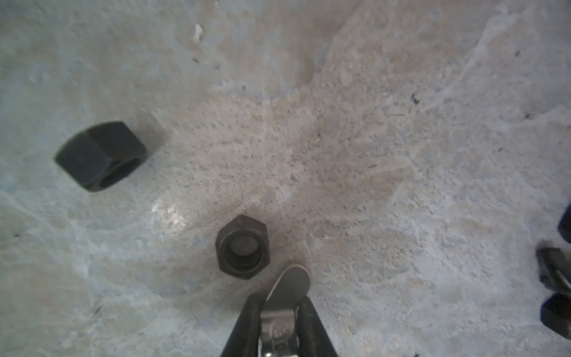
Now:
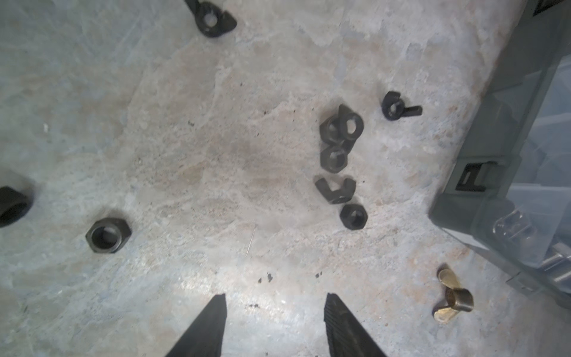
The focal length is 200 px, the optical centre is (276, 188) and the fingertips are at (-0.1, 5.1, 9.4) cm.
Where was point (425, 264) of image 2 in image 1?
out of view
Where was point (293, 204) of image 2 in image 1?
[493, 271]
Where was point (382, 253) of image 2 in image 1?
out of view
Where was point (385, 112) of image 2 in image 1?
out of view
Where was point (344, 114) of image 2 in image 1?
out of view
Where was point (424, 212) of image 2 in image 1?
out of view
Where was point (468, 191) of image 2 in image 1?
out of view
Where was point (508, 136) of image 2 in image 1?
out of view
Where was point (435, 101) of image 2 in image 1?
out of view
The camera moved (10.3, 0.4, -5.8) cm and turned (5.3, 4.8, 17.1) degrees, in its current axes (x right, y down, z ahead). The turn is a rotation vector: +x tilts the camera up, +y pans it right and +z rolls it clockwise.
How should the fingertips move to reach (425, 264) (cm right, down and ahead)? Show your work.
Same point in image 1: out of view, so can't triangulate
Depth ≈ 21.6 cm
Right of the camera ≈ 16.1 cm
Down from the camera ≈ 7.7 cm
Offset = (right, down, depth) - fingertips = (16.1, 7.7, 21.6) - (-0.1, 5.1, 9.4) = (16.2, 2.6, 12.2) cm
Is that point where the fingertips would close? no
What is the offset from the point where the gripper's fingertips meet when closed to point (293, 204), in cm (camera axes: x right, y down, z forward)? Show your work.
Same point in image 1: (493, 271)
Lens distortion: small
With the camera's turn undone = (493, 271) rotated by (-5.3, -4.8, -17.1) degrees = (481, 223)
Parallax in x = 481 - 293 = 188 px
Pixels from centre = 481 - 276 = 205 px
Depth = (focal length · move right - pixels from centre · move ahead) / parallax = (200 · 10.3 - 205 · (-5.8)) / 188 = (2060 - (-1189)) / 188 = 3249 / 188 = 17.3 cm
Right of the camera = (x - centre x) · depth / focal length = (293 - 276) · 17.3 / 200 = 1.5 cm
Down from the camera = (y - centre y) · depth / focal length = (204 - 188) · 17.3 / 200 = 1.4 cm
Offset = (right, down, depth) - fingertips = (1.5, 1.4, 17.3) - (-0.1, 5.1, 9.4) = (1.6, -3.7, 7.9) cm
Is that point where the fingertips would close? no
